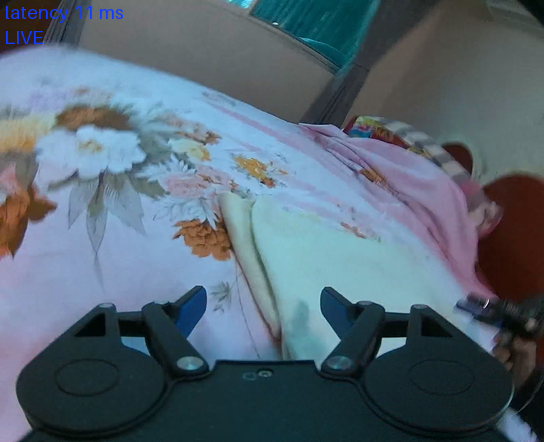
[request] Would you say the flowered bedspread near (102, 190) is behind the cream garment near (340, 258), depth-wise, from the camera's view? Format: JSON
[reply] {"estimate": false}
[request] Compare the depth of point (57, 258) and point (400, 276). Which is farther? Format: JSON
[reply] {"estimate": "point (400, 276)"}
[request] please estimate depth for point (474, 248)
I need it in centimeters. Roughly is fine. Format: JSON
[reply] {"estimate_cm": 66}
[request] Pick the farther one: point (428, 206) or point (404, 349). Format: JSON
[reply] {"estimate": "point (428, 206)"}
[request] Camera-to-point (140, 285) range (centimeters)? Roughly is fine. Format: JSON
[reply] {"estimate_cm": 14}
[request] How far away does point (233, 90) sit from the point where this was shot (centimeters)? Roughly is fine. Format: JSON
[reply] {"estimate_cm": 134}
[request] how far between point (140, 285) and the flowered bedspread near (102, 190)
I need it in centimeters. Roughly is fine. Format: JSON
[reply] {"estimate_cm": 10}
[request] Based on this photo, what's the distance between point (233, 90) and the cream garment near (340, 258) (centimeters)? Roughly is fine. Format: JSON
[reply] {"estimate_cm": 140}
